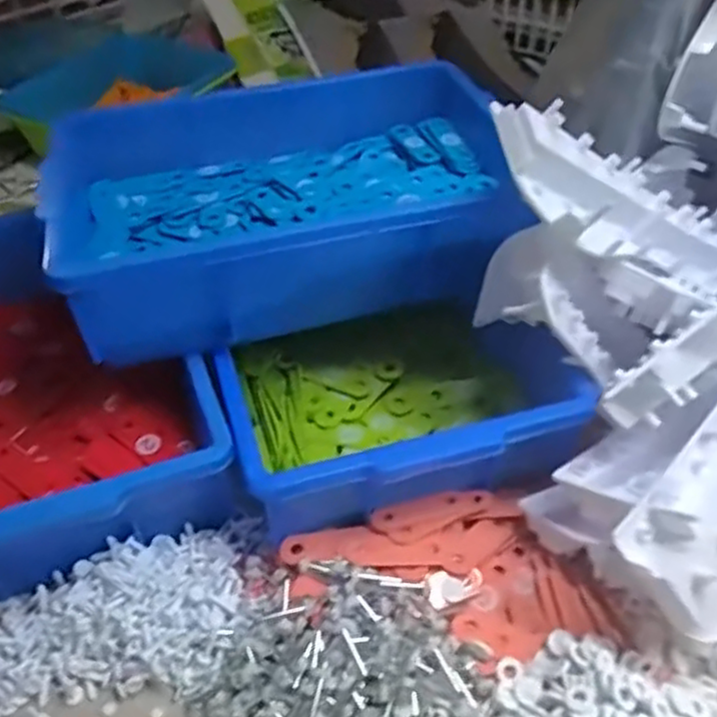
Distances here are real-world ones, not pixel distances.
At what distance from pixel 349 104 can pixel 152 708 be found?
1.722 feet

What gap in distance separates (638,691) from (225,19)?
1.04 m

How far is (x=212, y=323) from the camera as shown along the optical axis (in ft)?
1.67

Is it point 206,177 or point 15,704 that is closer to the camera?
point 15,704

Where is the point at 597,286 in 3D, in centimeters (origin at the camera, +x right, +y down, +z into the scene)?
(16.5, -4.9, 48.4)

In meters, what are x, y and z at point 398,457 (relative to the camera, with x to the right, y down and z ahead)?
(0.026, 0.065, 0.464)

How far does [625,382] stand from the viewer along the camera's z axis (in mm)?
409

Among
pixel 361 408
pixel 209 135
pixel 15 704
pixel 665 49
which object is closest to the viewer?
pixel 15 704

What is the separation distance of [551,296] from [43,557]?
0.37 metres

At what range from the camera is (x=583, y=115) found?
0.54 metres

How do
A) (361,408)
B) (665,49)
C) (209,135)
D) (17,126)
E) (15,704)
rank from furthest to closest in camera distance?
1. (17,126)
2. (209,135)
3. (361,408)
4. (665,49)
5. (15,704)

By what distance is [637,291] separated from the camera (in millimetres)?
458

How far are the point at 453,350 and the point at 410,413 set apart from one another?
7.0cm

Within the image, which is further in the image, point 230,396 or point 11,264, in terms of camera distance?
point 11,264

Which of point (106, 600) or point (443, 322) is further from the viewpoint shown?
point (443, 322)

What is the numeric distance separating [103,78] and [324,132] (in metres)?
0.48

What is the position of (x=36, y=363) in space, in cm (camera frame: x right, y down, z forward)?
(-29.2, 0.4, 63.6)

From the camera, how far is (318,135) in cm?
67.4

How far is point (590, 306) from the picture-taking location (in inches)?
19.20

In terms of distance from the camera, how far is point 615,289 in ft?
1.53

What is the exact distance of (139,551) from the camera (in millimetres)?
484

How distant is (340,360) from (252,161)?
0.21 metres

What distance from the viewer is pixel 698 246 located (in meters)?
0.54
